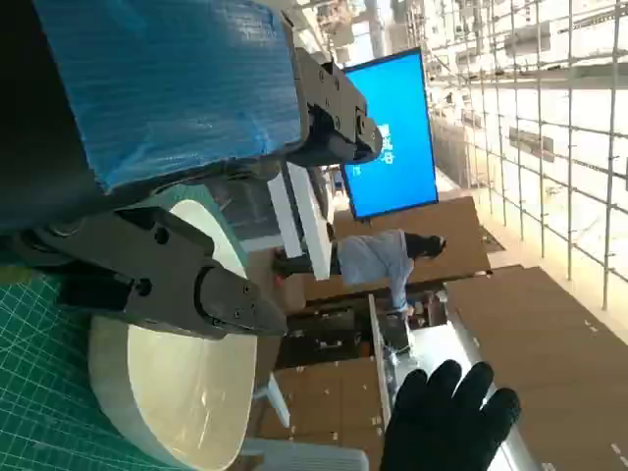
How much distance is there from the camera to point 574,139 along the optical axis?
3.460 m

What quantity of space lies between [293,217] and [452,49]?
3922 millimetres

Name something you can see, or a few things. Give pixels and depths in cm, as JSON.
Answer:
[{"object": "plate", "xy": [182, 393], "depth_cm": 37.4}]

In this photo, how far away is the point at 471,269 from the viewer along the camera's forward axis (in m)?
3.525

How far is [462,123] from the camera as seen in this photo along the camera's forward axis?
4.781 meters

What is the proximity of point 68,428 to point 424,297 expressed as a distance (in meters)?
3.402

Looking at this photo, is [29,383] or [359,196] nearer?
[29,383]

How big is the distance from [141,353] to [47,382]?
0.093m

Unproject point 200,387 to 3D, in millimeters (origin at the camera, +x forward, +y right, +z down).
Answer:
(404, -118, 157)

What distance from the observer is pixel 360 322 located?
312.7cm

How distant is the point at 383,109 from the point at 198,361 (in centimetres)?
123.7

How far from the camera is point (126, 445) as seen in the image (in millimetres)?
291

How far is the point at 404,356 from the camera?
3.013 meters

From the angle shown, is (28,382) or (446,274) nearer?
(28,382)

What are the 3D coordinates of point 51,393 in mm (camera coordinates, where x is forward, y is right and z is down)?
(235, -161, 96)

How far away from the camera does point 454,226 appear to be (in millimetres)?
3642

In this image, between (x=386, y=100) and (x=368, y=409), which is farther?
(x=368, y=409)

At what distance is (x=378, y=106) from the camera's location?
4.650ft
